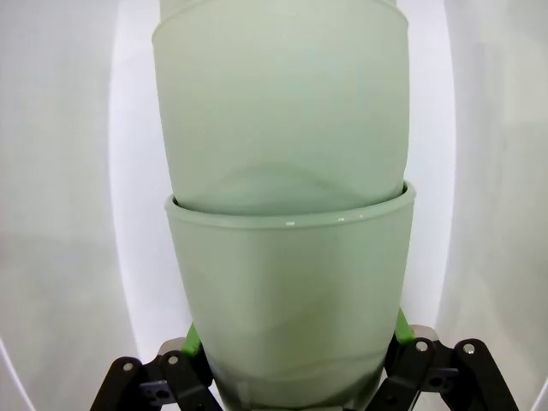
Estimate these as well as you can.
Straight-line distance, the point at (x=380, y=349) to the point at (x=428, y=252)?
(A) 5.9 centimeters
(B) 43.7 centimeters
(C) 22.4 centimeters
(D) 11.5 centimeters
(C)
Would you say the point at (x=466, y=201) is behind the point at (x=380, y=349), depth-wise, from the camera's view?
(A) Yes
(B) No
(A)
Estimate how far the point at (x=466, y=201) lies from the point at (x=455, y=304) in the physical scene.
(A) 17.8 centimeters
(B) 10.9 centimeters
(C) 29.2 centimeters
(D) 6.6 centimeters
(B)
